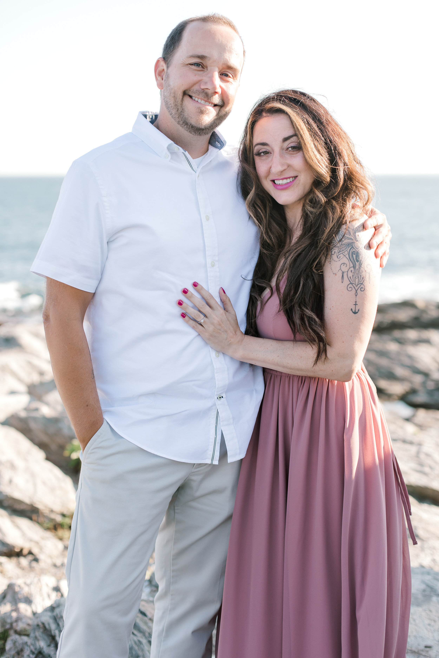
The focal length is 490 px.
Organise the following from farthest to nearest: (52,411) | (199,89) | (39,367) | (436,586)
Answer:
(39,367) → (52,411) → (436,586) → (199,89)

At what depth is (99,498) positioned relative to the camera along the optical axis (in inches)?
76.5

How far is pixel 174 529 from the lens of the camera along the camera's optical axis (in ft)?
7.40

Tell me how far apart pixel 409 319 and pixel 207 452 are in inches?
325

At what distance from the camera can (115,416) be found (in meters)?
2.00

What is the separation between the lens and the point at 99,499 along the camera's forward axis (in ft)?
6.38

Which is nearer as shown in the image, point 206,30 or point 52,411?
point 206,30

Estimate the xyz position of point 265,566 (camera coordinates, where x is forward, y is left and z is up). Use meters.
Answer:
(2.11, -0.20, -1.02)

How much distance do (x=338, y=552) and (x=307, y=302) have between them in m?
1.07

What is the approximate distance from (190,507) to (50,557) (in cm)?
180

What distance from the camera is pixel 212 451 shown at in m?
2.05

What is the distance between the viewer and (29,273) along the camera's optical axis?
2353cm

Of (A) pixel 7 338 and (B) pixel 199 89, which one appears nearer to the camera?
(B) pixel 199 89

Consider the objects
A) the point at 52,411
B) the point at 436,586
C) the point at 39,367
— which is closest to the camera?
the point at 436,586

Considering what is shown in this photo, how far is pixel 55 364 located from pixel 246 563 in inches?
48.0

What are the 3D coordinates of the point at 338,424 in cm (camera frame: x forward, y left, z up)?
(213, -51, -41)

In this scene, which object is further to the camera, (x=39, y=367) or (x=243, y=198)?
(x=39, y=367)

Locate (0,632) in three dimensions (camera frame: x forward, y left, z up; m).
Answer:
(2.33, 1.04, -1.44)

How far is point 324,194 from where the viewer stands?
2312 millimetres

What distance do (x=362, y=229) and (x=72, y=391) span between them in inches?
54.7

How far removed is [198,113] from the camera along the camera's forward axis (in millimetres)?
2061

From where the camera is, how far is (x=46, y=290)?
1894 mm

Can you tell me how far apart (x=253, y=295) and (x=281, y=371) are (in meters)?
0.40
